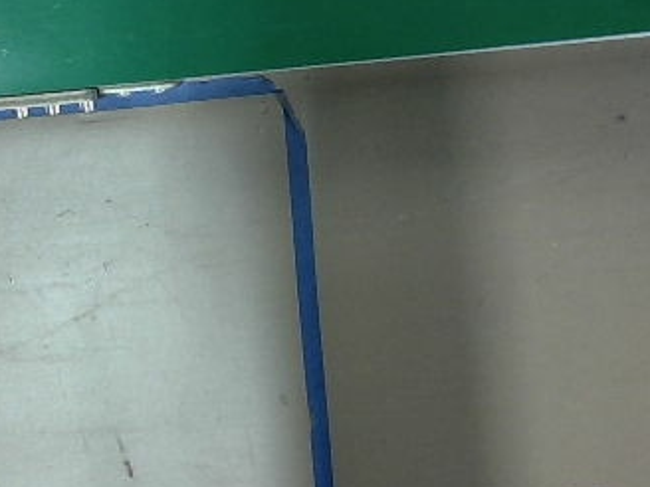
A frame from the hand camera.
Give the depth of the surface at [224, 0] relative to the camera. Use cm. ~36.5 cm
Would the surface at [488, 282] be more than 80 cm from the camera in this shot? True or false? False
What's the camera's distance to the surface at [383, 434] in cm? ~49.0 cm
